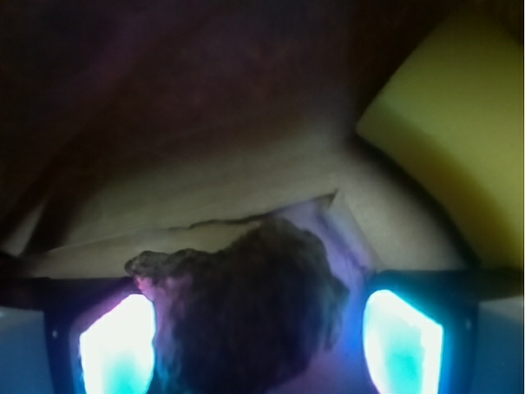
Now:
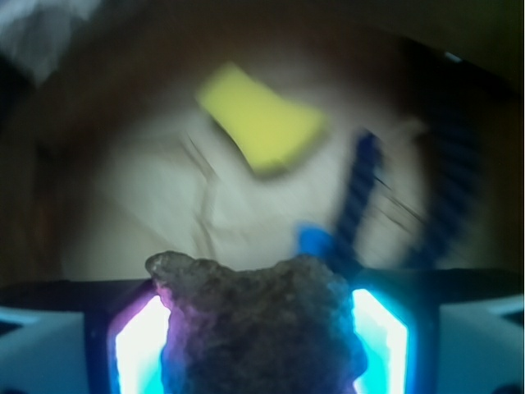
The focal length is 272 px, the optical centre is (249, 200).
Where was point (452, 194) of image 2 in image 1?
out of view
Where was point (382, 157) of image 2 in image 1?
out of view
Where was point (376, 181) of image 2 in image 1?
out of view
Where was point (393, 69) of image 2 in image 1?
out of view
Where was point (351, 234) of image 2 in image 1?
out of view
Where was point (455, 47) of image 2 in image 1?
out of view
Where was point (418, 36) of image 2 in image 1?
out of view
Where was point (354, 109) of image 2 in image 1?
out of view
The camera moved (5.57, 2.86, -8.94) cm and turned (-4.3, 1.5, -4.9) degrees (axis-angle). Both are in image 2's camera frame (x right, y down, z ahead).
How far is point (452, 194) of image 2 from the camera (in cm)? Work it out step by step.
Same point in image 1: out of view, so can't triangulate
Estimated depth ≈ 12.3 cm
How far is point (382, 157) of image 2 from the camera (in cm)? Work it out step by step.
Same point in image 1: out of view, so can't triangulate
Estimated depth ≈ 14.6 cm
